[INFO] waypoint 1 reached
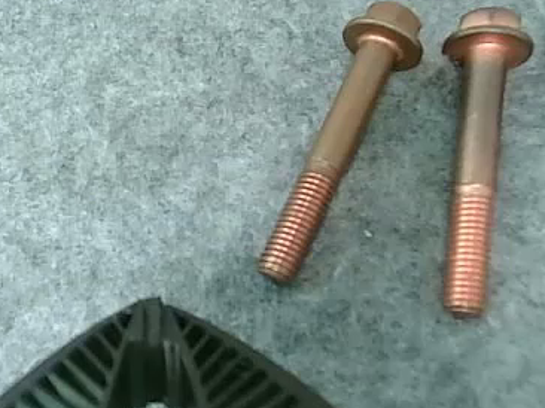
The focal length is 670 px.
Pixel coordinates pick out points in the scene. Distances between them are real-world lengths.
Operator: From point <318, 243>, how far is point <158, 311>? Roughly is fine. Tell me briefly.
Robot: Somewhere around 0.05 m.
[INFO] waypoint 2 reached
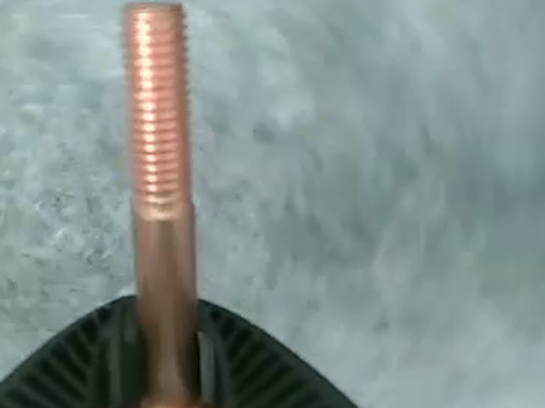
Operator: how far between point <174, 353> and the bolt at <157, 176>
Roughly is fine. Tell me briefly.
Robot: Somewhere around 0.03 m.
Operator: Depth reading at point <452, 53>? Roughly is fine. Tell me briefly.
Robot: It's 0.16 m away.
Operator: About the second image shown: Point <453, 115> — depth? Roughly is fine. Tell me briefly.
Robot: Close to 0.16 m.
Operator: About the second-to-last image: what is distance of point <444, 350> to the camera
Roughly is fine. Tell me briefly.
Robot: It's 0.16 m away.
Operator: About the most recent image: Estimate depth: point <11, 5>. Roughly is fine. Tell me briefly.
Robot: Around 0.15 m.
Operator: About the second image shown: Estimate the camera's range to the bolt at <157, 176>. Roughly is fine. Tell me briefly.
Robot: 0.10 m, roughly.
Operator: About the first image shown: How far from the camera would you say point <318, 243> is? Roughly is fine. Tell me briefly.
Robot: Looks like 0.17 m.
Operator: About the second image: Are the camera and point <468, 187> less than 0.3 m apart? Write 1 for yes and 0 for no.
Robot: 1
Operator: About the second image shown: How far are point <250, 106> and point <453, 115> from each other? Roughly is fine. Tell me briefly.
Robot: My estimate is 0.05 m.
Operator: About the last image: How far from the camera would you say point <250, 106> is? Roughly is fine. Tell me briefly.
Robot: Roughly 0.16 m from the viewpoint.
